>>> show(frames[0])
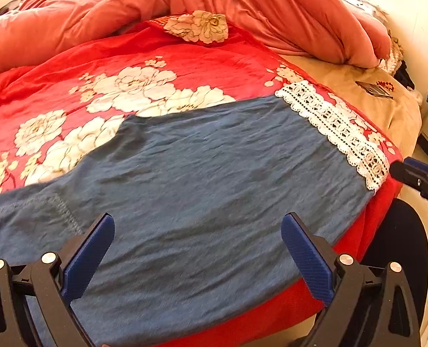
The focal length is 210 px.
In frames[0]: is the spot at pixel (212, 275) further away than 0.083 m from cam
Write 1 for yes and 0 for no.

1

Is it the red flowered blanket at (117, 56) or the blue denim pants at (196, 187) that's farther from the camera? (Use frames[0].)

The red flowered blanket.

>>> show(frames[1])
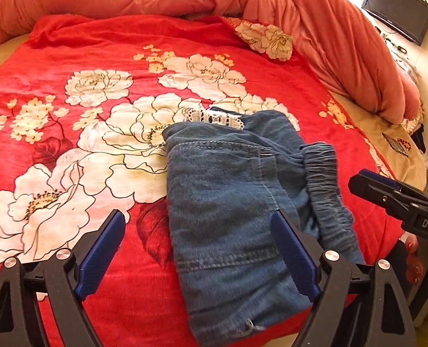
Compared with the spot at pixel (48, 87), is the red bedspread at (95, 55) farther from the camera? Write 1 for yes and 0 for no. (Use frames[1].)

1

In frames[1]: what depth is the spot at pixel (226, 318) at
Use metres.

0.103 m.

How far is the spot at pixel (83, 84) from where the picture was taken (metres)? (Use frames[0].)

0.339 m.

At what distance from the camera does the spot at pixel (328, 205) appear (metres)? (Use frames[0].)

0.185 m.

